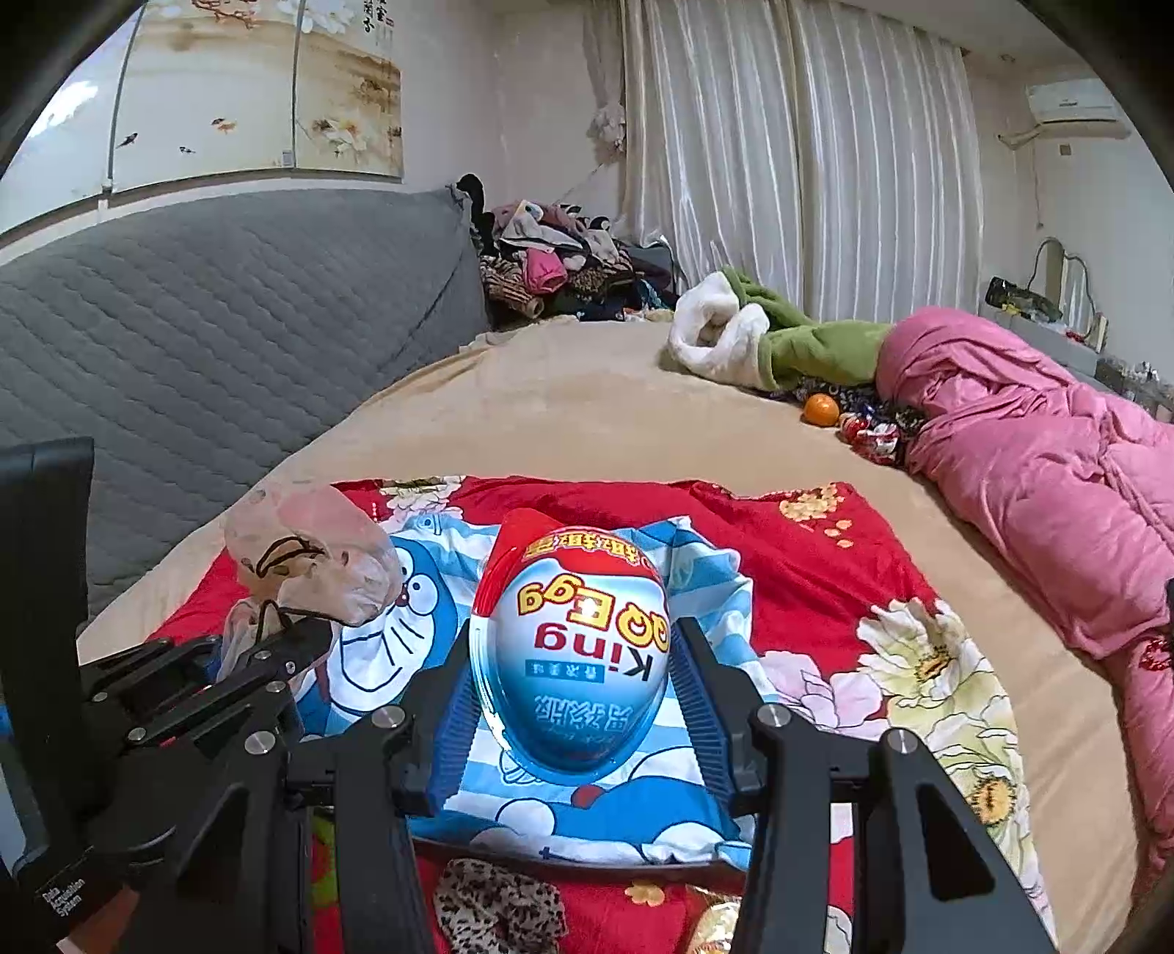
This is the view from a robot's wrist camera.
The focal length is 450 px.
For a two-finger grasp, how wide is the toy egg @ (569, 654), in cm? 4.4 centimeters
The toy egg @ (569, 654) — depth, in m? 0.087 meters
